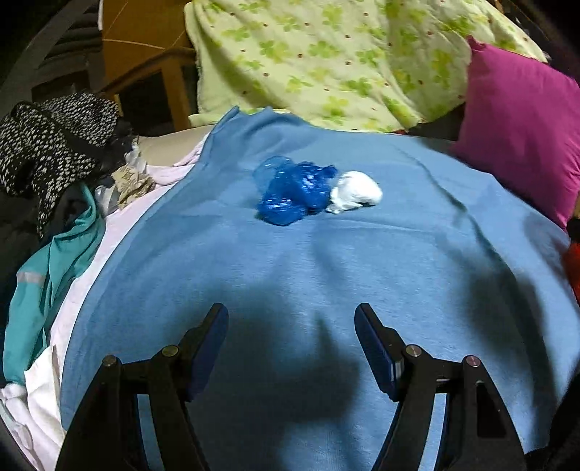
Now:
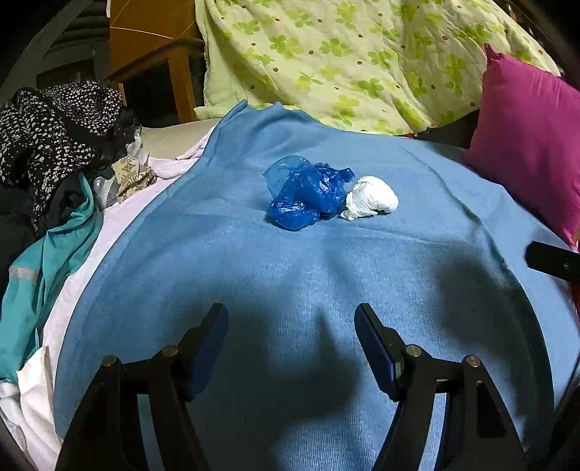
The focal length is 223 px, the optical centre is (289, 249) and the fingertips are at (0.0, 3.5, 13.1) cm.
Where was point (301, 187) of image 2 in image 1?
[287, 184]
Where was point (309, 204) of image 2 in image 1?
[295, 200]
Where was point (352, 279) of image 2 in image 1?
[339, 268]
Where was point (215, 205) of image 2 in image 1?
[210, 207]
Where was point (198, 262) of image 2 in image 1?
[195, 261]
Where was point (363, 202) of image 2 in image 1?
[347, 195]
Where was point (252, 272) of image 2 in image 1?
[245, 267]
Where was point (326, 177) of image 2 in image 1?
[310, 174]
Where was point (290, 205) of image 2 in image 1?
[277, 202]
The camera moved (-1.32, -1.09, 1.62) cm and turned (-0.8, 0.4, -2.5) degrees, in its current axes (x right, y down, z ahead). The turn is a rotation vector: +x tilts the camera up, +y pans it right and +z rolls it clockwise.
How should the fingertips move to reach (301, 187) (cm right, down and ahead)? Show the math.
Same point in image 1: (287, 184)
Lens distortion: small
With the camera's turn undone = (287, 184) rotated by (0.8, -0.4, 2.5) degrees = (288, 181)
Parallax in x = 288 - 301 = -13 px
Pixels from centre = 288 - 289 = -1 px
Depth = (focal length * move right - pixels from centre * move ahead) / parallax = (223 * (-1.32) - (-1) * 1.62) / (-13) = (-294.36 - (-1.62)) / (-13) = -292.74 / (-13) = 22.5 cm
Right of the camera = (x - centre x) * depth / focal length = (301 - 289) * 22.5 / 223 = 1.2 cm
Down from the camera = (y - centre y) * depth / focal length = (187 - 249) * 22.5 / 223 = -6.3 cm
Offset = (right, down, depth) - fingertips = (1.2, -6.3, 22.5) - (0.0, 3.5, 13.1) = (1.2, -9.8, 9.4) cm
Between the fingers? no
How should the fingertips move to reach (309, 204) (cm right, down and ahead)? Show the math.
Same point in image 1: (295, 200)
Lens distortion: small
With the camera's turn undone = (295, 200) rotated by (0.8, -0.4, 2.5) degrees = (296, 197)
Parallax in x = 296 - 309 = -13 px
Pixels from centre = 296 - 289 = 7 px
Depth = (focal length * move right - pixels from centre * move ahead) / parallax = (223 * (-1.32) - 7 * 1.62) / (-13) = (-294.36 - 11.34) / (-13) = -305.7 / (-13) = 23.5 cm
Right of the camera = (x - centre x) * depth / focal length = (309 - 289) * 23.5 / 223 = 2.1 cm
Down from the camera = (y - centre y) * depth / focal length = (204 - 249) * 23.5 / 223 = -4.7 cm
Offset = (right, down, depth) - fingertips = (2.1, -4.7, 23.5) - (0.0, 3.5, 13.1) = (2.1, -8.2, 10.4) cm
Between the fingers? no
